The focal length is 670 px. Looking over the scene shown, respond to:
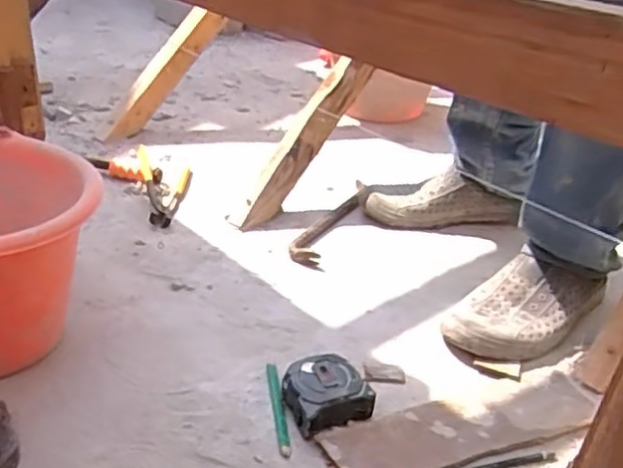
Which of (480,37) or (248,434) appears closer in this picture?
(480,37)

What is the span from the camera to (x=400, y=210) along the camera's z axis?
1062 mm

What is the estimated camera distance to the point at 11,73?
832 mm

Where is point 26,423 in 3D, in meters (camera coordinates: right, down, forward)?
(-0.292, 0.195, 0.653)

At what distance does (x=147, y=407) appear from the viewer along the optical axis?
68.7 centimetres

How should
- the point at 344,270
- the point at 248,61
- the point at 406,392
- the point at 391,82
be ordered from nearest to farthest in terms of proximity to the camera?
1. the point at 406,392
2. the point at 344,270
3. the point at 391,82
4. the point at 248,61

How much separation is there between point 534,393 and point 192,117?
927mm

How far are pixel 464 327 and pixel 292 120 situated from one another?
766mm

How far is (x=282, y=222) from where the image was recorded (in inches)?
41.74

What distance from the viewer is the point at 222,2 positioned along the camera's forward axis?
0.537m

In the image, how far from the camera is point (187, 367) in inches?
29.11

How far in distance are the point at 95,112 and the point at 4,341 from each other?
2.699 ft

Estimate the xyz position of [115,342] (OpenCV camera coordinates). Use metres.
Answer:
(-0.231, 0.128, 0.769)

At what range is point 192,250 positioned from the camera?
0.974m

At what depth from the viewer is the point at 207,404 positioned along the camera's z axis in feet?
2.297

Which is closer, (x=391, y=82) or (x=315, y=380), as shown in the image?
(x=315, y=380)

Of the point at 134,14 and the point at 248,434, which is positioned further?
the point at 134,14

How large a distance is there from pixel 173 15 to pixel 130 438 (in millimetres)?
1682

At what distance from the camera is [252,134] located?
1352 millimetres

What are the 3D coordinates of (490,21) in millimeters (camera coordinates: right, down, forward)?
(94, -113, 378)

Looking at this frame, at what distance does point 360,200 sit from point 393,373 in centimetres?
37.7

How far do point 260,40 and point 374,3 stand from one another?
154.3 centimetres

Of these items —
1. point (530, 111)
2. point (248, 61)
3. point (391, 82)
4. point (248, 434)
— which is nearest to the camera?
point (530, 111)
